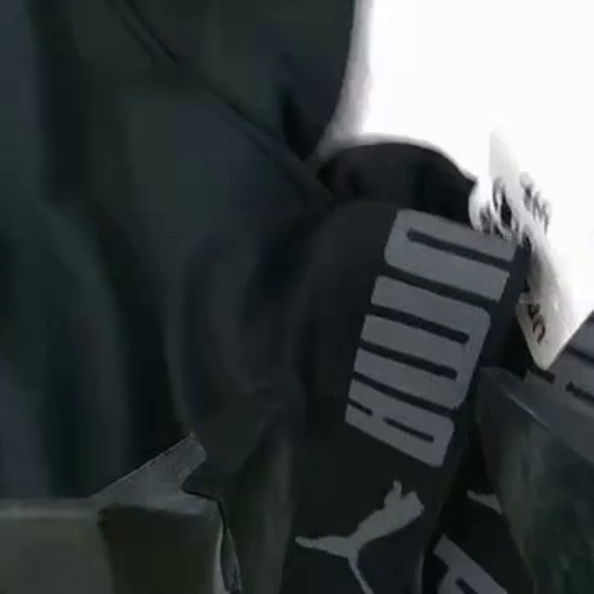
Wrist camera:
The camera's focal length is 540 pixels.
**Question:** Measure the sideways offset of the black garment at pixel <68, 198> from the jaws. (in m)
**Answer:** 0.108 meters to the left

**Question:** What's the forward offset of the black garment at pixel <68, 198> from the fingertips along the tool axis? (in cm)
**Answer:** 9.5 centimeters

